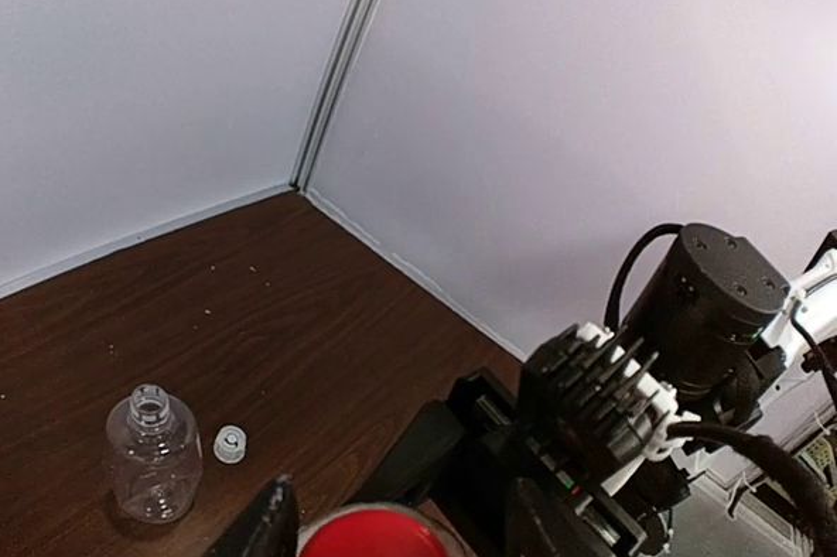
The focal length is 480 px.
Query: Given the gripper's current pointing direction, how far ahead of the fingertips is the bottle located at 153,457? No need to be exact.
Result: Approx. 14cm
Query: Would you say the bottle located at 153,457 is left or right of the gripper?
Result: Left
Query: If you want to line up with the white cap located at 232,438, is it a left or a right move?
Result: Left
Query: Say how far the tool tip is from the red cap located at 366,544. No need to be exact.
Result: Approx. 2cm
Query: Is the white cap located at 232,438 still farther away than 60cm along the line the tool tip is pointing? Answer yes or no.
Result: No
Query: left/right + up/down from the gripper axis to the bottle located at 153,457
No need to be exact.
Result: Left: 17cm / down: 16cm
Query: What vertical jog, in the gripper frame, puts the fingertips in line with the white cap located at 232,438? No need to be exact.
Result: Down: 26cm
